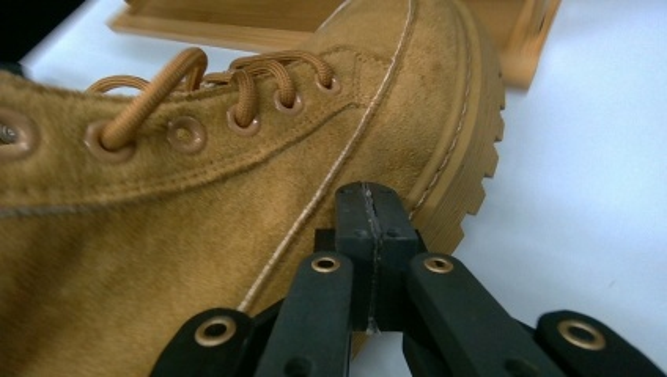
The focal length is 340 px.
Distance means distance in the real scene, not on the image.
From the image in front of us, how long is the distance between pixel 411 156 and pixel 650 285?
119 mm

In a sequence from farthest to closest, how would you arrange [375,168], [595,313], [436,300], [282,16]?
[282,16], [595,313], [375,168], [436,300]

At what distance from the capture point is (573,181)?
0.170m

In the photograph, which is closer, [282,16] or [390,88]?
[390,88]

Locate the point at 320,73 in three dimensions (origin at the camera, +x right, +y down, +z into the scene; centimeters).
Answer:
(-0.5, -4.2, 12.5)

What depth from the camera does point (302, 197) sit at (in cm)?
10.7

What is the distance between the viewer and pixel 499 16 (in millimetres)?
228

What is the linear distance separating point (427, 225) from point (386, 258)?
42 mm

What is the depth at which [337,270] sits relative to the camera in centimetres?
7.0

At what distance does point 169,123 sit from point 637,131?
0.703 feet

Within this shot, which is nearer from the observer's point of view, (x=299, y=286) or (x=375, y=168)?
(x=299, y=286)

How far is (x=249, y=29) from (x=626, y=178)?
0.295 meters

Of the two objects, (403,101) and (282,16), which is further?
(282,16)

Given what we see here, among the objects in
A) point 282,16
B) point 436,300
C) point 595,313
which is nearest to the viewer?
point 436,300

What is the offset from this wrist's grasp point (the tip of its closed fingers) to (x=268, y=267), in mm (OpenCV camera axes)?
(-27, 16, -17)

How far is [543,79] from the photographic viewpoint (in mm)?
201

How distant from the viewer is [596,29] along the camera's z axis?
0.207 m

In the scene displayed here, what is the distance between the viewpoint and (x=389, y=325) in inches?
3.18

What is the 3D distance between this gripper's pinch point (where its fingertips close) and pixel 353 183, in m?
0.009

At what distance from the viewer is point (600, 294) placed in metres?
0.145

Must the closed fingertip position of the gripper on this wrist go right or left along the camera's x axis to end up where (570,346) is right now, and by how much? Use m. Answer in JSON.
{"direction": "right", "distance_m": 0.028}

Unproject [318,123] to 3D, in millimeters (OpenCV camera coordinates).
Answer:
(-5, -23, 120)

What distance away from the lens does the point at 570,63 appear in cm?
20.1

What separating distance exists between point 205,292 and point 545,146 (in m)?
0.181

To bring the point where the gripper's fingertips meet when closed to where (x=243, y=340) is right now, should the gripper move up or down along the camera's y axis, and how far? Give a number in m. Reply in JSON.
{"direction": "down", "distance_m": 0.018}

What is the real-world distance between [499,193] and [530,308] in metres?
0.058

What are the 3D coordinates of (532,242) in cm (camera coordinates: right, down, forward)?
(9.5, 2.6, 16.3)
